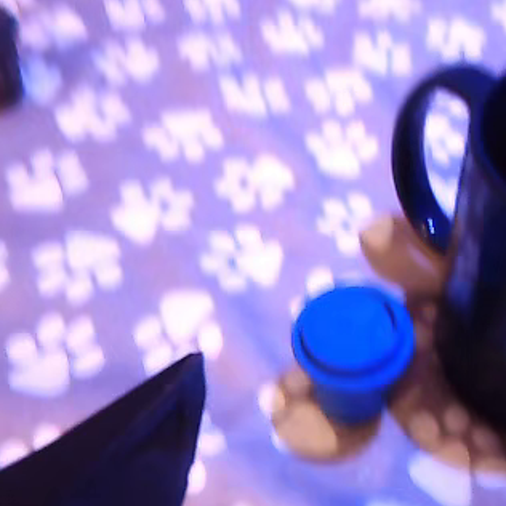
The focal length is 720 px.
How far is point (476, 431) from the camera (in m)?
0.232
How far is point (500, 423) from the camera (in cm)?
23.2
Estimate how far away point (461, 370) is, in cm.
23.4
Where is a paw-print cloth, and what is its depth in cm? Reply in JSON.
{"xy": [231, 13], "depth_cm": 39.2}
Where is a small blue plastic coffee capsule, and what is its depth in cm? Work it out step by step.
Position in the image: (353, 337)
Endpoints: (309, 374), (413, 323)
Span in pixels = sqrt((413 - 309)^2 + (374 - 323)^2) = 116 px
Real span: about 3.5 cm
Distance from the camera = focal length * real span / span in pixels = 720 * 3.5 / 116 = 21.7 cm
